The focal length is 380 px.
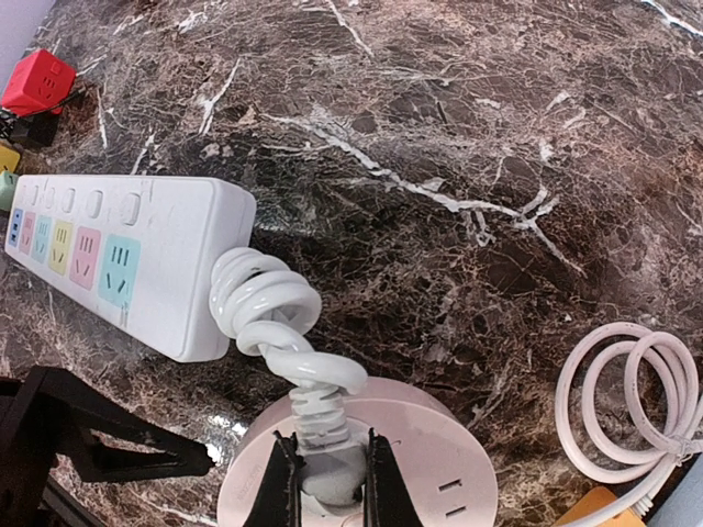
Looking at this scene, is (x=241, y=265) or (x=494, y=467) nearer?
(x=241, y=265)

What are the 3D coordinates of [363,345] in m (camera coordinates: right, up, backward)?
(0.012, -0.045, -0.207)

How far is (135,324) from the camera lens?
155 millimetres

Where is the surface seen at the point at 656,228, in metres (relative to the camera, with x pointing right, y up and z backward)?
(0.194, 0.022, -0.175)

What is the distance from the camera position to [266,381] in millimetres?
216

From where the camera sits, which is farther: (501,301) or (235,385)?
(235,385)

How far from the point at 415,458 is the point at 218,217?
116 mm

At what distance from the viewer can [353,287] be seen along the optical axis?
213mm

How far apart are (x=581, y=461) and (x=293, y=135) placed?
26.5 cm

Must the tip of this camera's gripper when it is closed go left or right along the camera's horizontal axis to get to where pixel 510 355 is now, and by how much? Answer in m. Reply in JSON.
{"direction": "right", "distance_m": 0.092}

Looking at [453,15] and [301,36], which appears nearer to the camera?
[453,15]

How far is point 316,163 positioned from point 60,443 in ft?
0.699

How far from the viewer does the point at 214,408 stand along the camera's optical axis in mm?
221

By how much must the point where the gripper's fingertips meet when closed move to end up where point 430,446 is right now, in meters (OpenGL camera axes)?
(0.028, -0.006, -0.015)

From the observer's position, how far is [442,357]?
0.643 ft

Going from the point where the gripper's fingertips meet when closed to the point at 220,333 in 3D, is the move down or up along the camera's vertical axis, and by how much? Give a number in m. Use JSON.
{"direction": "up", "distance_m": 0.023}

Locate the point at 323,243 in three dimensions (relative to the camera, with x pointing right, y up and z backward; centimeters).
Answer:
(-1.0, 1.2, -22.1)

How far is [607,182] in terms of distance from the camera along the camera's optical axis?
18.7 cm

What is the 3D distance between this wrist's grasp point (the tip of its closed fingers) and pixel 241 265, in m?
0.075

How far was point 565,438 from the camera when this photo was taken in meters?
0.166

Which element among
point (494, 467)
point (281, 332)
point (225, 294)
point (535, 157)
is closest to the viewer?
point (281, 332)

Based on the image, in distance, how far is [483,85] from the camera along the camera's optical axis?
0.213m

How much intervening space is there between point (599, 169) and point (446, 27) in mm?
143

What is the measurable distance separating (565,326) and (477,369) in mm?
56

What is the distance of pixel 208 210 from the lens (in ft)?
0.478

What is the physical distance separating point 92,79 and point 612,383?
0.517 metres

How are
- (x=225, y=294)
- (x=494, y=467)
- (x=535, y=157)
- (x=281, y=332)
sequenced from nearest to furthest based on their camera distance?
(x=281, y=332) < (x=225, y=294) < (x=494, y=467) < (x=535, y=157)
